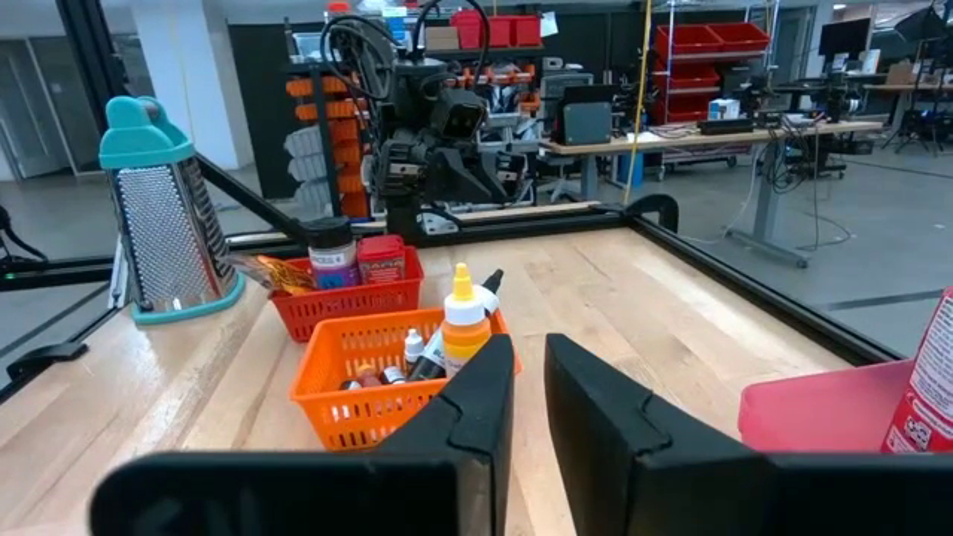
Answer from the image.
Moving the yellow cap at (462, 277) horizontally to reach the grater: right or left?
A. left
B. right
A.
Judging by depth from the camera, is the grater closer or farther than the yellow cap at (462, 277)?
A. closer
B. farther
B.
